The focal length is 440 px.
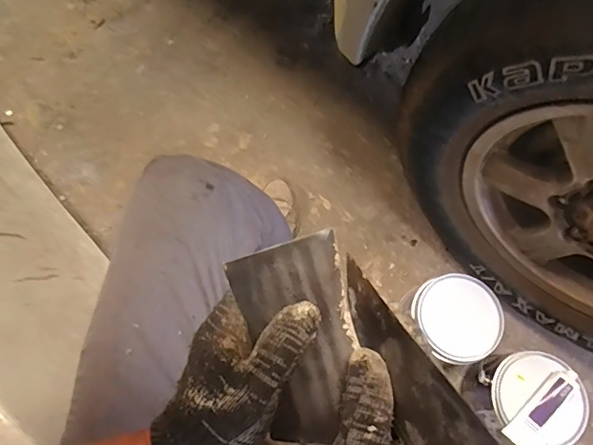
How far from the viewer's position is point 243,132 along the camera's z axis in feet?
3.332

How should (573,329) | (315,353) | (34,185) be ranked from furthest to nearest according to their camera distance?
(34,185) > (573,329) > (315,353)

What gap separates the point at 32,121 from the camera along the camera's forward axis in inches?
38.25

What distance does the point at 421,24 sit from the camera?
71.4cm

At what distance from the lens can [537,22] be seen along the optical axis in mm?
430

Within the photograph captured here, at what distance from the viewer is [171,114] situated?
39.86 inches

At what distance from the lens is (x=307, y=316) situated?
26.5 cm

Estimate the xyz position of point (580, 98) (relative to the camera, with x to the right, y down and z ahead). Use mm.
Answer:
(299, -130, 454)

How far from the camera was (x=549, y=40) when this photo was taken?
42.3 cm

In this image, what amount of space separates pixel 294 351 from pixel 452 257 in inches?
28.86

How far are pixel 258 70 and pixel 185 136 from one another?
229mm

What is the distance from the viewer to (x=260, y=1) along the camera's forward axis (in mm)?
1043

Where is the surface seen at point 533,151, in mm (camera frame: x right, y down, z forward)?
(334, -99, 608)

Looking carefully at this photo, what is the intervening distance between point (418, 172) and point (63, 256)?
60.9 centimetres

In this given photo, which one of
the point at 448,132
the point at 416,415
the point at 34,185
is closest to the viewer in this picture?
the point at 416,415

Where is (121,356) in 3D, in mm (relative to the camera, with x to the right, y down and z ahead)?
(-156, 120, 400)

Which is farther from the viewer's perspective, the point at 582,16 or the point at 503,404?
the point at 503,404

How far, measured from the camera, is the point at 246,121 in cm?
102.2

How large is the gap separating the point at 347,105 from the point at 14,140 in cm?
71.4

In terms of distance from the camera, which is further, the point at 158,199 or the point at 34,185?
the point at 34,185

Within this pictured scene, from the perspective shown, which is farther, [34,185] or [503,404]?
[34,185]

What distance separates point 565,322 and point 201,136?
0.821 metres

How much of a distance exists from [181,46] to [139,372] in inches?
33.51
